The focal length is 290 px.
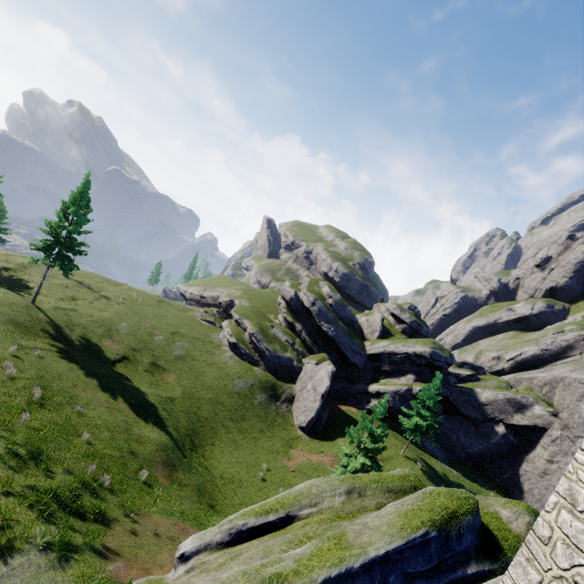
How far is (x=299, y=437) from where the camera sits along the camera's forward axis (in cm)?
3578

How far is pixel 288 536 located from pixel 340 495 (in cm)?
169

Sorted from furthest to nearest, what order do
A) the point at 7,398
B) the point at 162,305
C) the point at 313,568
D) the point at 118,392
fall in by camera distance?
1. the point at 162,305
2. the point at 118,392
3. the point at 7,398
4. the point at 313,568

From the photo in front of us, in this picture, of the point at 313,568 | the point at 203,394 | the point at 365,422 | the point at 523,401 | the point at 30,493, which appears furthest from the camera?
the point at 523,401

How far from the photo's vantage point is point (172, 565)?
13109 mm

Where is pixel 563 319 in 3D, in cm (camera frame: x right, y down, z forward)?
(5909, 606, 6356)

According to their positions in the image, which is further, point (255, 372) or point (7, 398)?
point (255, 372)

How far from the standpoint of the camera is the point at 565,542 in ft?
10.7

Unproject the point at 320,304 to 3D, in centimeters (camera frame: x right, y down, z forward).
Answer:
(452, 194, 4591)

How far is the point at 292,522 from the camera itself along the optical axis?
308 inches

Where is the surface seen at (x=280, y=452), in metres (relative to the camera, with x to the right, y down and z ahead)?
(-1.26, 17.65, 32.19)

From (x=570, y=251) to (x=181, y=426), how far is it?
3601 inches

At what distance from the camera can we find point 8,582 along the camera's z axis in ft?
30.1

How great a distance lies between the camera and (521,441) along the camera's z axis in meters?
38.9

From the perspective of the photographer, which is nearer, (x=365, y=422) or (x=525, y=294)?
(x=365, y=422)

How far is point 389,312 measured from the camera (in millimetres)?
53000

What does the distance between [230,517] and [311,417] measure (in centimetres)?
3026

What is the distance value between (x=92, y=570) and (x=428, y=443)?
43137 millimetres

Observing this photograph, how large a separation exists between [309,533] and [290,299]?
1660 inches

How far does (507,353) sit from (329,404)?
32132 millimetres

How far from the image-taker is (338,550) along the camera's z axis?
6328 millimetres

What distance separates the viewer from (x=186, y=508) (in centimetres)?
1908
